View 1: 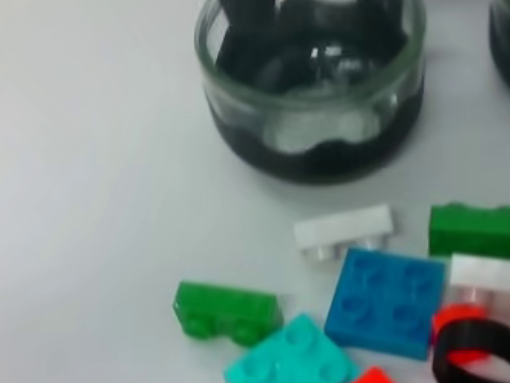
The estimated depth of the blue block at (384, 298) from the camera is 27.9 cm.
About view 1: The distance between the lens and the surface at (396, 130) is 31.0 cm.
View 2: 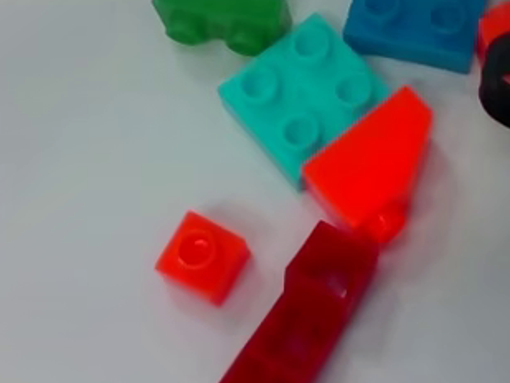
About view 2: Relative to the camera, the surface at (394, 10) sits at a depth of 23.4 cm.
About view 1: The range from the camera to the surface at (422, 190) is 31.9 cm.
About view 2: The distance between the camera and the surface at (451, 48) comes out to 23.0 cm.
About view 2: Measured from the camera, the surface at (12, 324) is 23.5 cm away.
